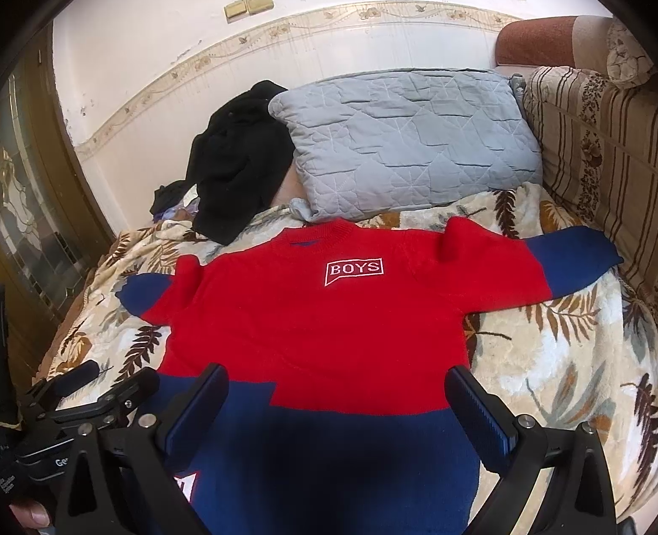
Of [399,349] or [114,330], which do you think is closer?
[399,349]

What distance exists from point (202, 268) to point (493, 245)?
49.8 centimetres

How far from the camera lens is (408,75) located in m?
0.449

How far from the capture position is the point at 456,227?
334 mm

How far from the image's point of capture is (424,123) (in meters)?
0.447

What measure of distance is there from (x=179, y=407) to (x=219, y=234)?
55.9 cm

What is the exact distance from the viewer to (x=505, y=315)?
0.262 m

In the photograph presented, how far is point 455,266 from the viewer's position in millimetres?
318

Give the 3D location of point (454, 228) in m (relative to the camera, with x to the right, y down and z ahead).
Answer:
(0.176, -0.058, 0.336)

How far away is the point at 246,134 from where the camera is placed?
643 millimetres

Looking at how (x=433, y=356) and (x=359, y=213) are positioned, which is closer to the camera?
(x=433, y=356)

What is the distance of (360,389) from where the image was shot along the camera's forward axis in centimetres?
23.6

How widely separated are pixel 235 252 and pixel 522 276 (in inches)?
19.39

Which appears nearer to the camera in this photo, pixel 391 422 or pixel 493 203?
pixel 391 422

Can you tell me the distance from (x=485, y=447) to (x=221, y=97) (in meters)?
1.047

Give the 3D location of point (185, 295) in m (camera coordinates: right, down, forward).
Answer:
(-0.246, 0.043, 0.395)

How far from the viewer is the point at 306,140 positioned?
48.6 centimetres
